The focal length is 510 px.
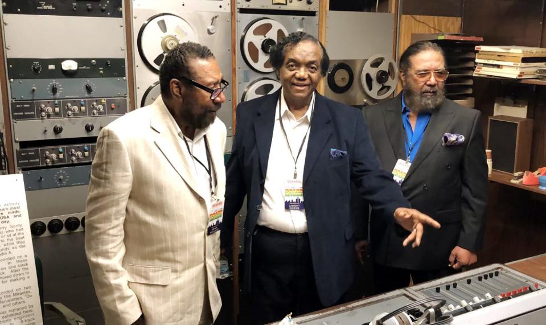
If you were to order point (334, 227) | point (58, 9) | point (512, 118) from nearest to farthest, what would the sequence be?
point (334, 227)
point (58, 9)
point (512, 118)

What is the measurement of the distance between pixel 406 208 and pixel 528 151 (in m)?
1.76

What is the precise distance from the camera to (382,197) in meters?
2.09

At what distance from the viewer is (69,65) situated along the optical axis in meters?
2.62

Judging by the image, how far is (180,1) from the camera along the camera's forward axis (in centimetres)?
286

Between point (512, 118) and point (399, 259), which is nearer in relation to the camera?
point (399, 259)

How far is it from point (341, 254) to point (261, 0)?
5.72ft

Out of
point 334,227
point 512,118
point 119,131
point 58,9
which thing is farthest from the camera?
point 512,118

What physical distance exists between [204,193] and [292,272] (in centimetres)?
58

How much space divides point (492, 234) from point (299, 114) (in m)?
2.36

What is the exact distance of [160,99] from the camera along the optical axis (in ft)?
5.45

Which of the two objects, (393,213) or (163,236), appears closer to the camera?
(163,236)

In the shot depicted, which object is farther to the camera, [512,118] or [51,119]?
[512,118]

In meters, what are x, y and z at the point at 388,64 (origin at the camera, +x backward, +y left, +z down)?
(-3.57, -0.81, -0.69)

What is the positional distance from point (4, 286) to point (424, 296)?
1.60m

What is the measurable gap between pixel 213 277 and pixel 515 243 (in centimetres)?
269

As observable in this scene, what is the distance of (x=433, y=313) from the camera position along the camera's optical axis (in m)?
1.46

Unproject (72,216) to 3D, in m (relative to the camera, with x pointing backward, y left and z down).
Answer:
(-2.78, 1.10, 0.30)

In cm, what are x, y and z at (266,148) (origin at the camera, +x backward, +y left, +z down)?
(-204, 3, -6)

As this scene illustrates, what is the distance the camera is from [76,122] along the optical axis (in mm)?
2713

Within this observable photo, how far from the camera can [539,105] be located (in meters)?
3.34

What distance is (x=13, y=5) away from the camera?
97.3 inches

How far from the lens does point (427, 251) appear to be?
2.34 m
